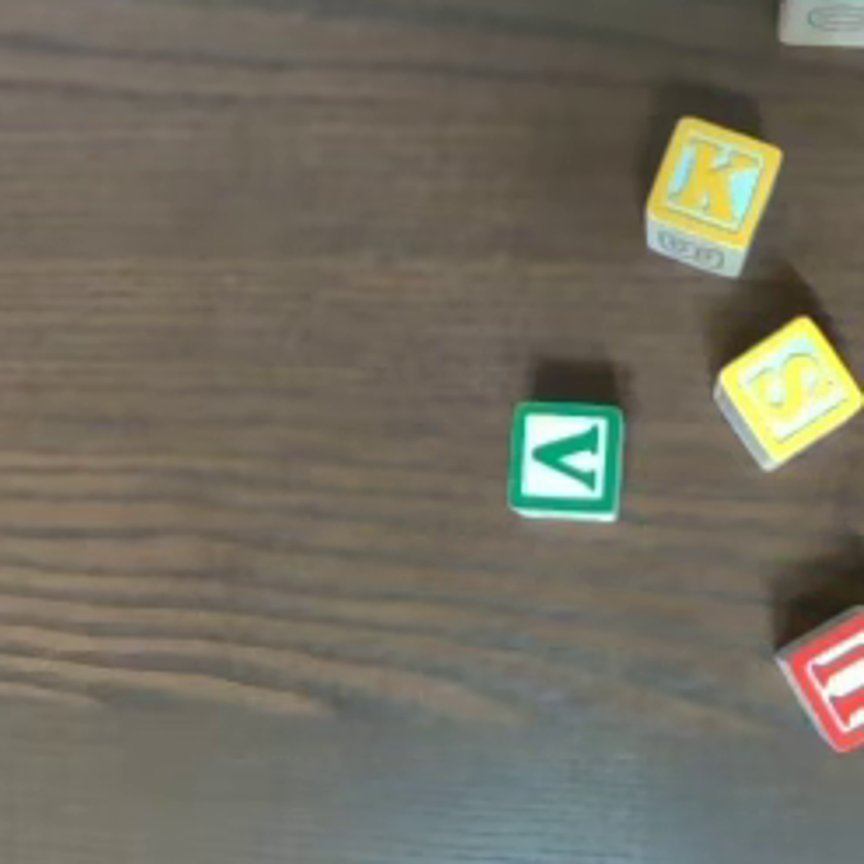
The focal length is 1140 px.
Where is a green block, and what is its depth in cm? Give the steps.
Position in the image: (571, 452)
Endpoints: (563, 519), (571, 404)
Span in the image = √((571 − 563)² + (519 − 404)²) = 115 px
True span ≈ 3.2 cm
Distance = focal length × true span ÷ span in the image = 1140 × 3.2 ÷ 115 = 31.7 cm
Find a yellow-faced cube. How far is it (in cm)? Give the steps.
Position in the image: (788, 393)
Endpoints: (737, 427), (839, 359)
Span in the image = √((839 − 737)² + (427 − 359)²) = 123 px
True span ≈ 3.3 cm
Distance = focal length × true span ÷ span in the image = 1140 × 3.3 ÷ 123 = 30.6 cm
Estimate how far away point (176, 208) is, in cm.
36.0
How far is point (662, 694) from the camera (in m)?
0.346
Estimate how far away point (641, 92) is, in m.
0.346
